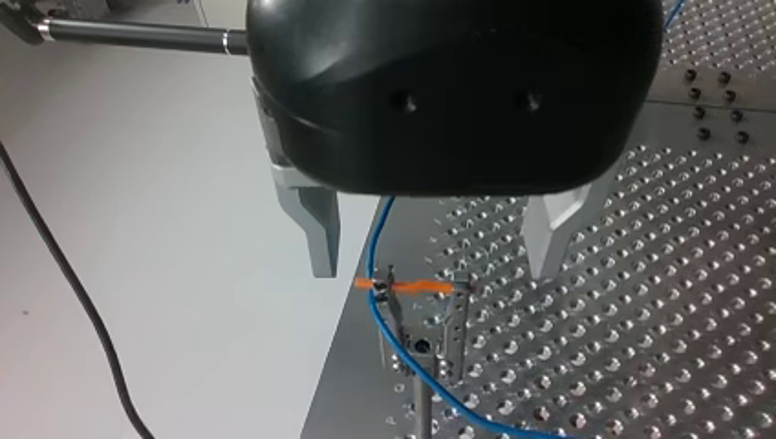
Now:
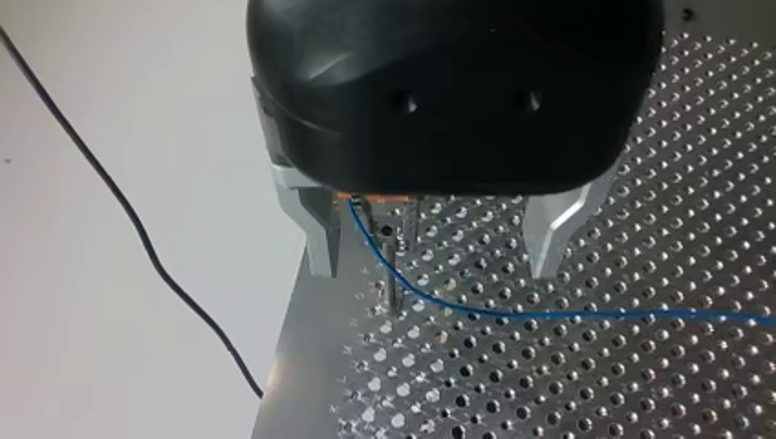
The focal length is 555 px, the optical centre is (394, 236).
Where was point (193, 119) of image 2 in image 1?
[217, 275]
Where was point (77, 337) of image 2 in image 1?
out of view
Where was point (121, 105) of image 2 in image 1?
[149, 261]
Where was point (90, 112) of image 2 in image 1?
[117, 268]
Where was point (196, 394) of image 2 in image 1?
out of view
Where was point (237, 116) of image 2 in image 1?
[262, 271]
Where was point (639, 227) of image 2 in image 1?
[740, 368]
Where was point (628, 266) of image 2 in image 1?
[735, 418]
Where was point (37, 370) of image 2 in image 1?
out of view
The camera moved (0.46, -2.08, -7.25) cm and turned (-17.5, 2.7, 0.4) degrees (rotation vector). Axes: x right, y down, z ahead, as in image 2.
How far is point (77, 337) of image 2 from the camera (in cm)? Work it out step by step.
Same point in image 1: out of view, so can't triangulate
Depth by eye ≈ 108.8 cm
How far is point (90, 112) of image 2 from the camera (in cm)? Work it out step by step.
Same point in image 1: (117, 268)
Lens distortion: small
Without the rotation = (117, 268) rotated by (17.5, -2.7, -0.4) degrees = (74, 96)
Parallax in x = 74 − 90 = -16 px
Pixels from centre = 74 − 394 = -320 px
Depth = (focal length × move right − pixels from centre × move ahead) ÷ parallax = (555 × 0.46 − (-320) × (-7.25)) ÷ (-16) = (255.3 − 2320) ÷ (-16) = -2064.7 ÷ (-16) = 129.0 cm
